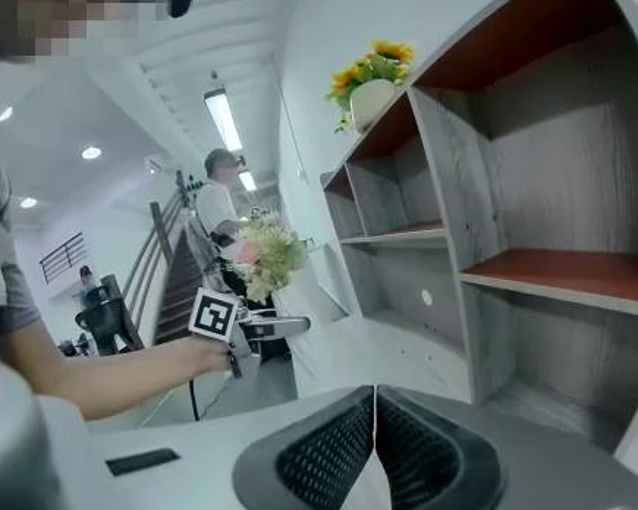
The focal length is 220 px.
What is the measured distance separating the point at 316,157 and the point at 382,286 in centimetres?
91.3

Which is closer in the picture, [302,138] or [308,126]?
[308,126]

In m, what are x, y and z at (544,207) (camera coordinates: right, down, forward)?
(0.297, -0.077, 0.202)

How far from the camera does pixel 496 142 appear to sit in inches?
9.85

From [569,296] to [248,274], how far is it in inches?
16.12

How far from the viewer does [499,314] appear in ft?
0.904

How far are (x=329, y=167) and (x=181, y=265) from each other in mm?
3697

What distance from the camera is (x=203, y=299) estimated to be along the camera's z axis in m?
0.339

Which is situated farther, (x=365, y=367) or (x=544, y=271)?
(x=365, y=367)

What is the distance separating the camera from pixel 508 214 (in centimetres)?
26.3

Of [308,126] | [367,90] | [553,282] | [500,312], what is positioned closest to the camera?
[553,282]

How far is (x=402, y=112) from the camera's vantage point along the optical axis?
31.7cm

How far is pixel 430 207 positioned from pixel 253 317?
17.11 inches

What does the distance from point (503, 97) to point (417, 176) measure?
0.870 ft

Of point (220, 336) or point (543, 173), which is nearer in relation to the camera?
point (543, 173)

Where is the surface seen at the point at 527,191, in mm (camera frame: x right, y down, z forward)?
(284, -102, 223)

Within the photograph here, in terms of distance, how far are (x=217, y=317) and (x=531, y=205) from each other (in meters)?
0.499

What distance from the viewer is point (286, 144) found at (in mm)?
2165

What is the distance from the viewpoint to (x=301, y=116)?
4.596 feet

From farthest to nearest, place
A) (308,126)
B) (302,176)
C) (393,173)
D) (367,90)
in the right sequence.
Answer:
1. (302,176)
2. (308,126)
3. (393,173)
4. (367,90)

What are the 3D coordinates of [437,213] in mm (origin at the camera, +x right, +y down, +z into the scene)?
(255, -98, 440)

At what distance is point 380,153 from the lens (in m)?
0.515

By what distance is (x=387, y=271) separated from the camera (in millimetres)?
782
